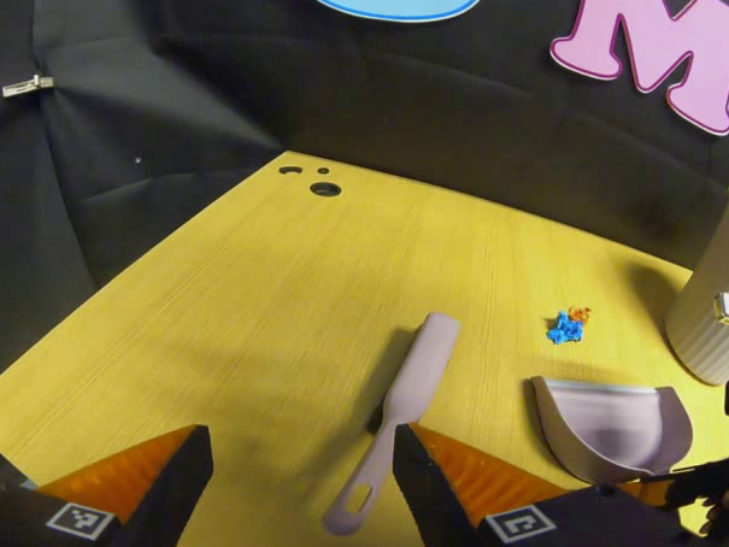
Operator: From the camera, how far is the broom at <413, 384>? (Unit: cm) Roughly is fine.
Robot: 30 cm
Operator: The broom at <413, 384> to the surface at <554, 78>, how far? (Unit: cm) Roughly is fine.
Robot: 47 cm
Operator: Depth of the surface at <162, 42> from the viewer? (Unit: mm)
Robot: 465 mm
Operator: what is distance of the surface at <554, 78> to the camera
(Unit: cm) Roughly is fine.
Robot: 42 cm
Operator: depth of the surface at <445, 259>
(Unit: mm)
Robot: 527 mm
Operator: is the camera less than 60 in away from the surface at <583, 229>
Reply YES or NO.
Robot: YES
